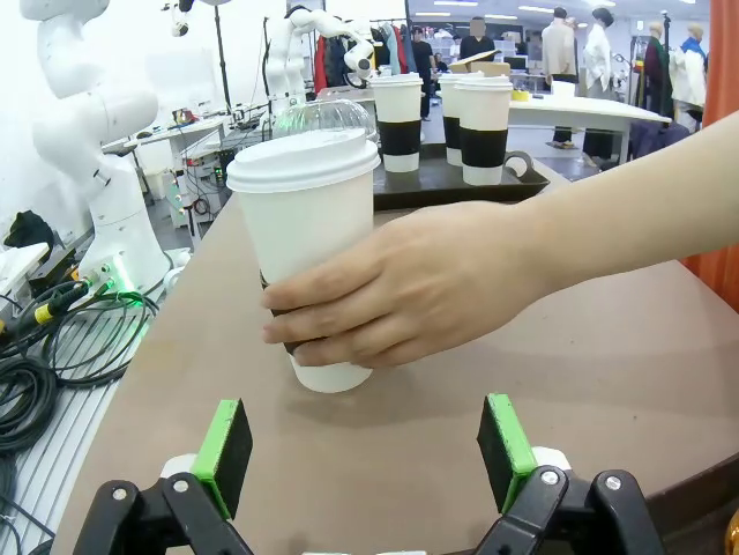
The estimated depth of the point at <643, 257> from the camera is 21 cm.
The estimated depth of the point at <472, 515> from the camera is 20 cm.
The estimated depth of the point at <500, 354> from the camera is 31 cm.
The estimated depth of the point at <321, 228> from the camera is 22 cm.
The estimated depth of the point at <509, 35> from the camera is 540 cm.
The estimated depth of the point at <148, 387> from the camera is 30 cm.
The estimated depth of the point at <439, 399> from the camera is 28 cm.
